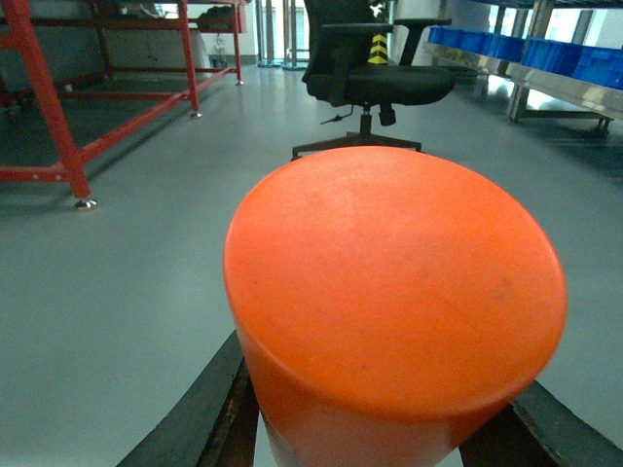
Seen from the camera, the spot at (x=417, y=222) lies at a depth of 2.4 in.
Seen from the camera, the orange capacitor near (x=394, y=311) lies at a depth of 2.4 in.
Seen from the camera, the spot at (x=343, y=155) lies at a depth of 2.7 in.
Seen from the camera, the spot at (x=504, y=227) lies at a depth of 2.4 in.
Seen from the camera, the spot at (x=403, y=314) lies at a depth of 2.4 in.
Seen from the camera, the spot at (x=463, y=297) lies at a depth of 2.4 in.
